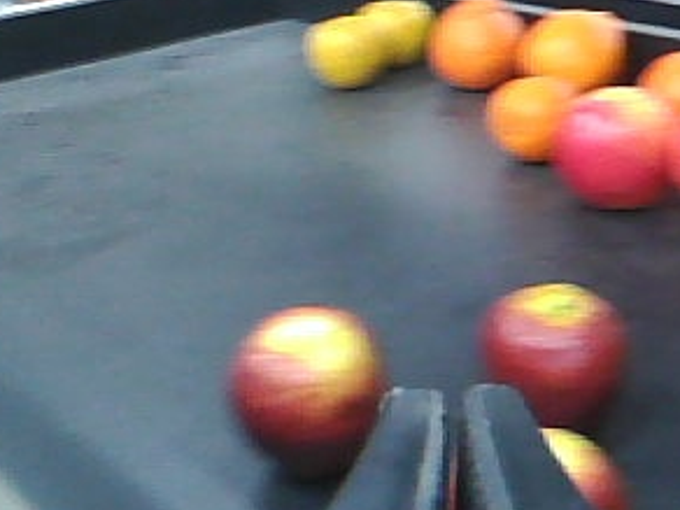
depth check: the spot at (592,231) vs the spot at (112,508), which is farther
the spot at (592,231)
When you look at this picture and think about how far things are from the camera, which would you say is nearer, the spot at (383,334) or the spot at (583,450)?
the spot at (583,450)
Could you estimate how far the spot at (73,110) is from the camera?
roughly 1.255m
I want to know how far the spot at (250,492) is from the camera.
roughly 0.605m
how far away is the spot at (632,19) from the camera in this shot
roughly 1.239m
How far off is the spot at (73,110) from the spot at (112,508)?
roughly 0.795m
